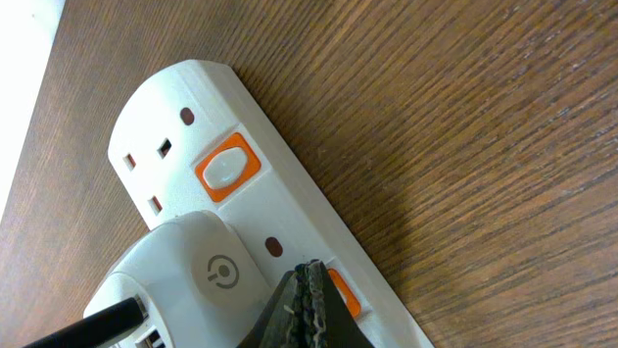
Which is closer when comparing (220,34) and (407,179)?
(407,179)

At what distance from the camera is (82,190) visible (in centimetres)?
20.8

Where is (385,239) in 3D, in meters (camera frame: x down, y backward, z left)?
(0.022, -0.108, -0.026)

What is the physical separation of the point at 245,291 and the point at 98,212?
0.168 meters

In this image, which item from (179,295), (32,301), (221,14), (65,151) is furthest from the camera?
(32,301)

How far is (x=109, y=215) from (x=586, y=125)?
0.753ft

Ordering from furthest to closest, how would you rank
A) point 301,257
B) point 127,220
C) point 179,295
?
point 127,220
point 301,257
point 179,295

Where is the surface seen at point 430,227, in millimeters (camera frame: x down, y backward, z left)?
(17, -100, -38)

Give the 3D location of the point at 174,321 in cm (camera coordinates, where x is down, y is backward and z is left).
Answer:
(3.5, -7.6, 3.2)

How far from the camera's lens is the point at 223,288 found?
0.264 feet

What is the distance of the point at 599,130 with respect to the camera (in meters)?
0.076

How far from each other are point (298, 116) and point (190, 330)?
0.076 m

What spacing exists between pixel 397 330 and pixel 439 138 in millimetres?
58

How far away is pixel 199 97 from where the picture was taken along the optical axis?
109 mm

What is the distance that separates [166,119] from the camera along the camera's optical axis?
0.114 metres

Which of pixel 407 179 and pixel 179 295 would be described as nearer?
pixel 179 295

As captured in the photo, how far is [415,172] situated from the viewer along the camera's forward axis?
0.325 ft

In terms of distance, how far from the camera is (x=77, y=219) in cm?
21.9

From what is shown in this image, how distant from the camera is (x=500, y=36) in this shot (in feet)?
0.271

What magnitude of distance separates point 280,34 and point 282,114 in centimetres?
2.8

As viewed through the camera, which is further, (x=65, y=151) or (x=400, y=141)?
(x=65, y=151)

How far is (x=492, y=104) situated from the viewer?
8.6cm

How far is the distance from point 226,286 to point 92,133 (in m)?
0.164
